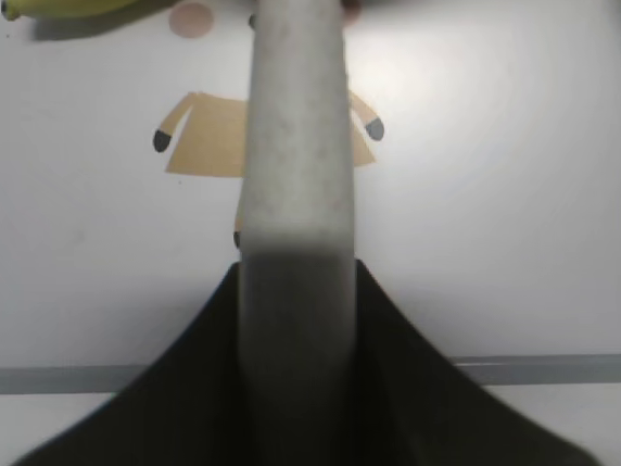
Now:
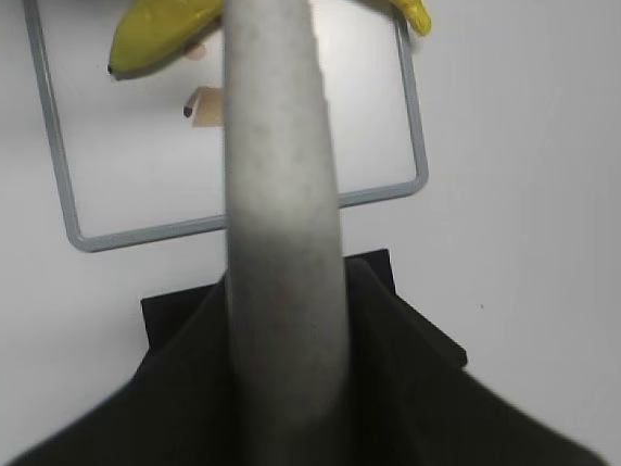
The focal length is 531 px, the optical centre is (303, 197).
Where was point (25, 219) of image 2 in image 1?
out of view
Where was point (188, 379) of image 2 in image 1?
on the gripper
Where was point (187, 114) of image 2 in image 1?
[159, 145]
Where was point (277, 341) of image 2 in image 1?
moved
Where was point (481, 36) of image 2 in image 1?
out of view
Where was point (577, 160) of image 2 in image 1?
out of view
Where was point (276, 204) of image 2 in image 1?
moved
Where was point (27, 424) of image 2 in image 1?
out of view
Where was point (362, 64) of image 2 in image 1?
[547, 74]
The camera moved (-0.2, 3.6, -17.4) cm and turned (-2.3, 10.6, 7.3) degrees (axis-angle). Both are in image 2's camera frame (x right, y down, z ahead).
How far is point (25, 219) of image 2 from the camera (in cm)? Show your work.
Same point in image 1: out of view, so can't triangulate
Depth by eye ≈ 32.4 cm
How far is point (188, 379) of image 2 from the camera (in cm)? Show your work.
Same point in image 1: it moves with the camera, so can't triangulate
Depth by eye ≈ 7.5 cm
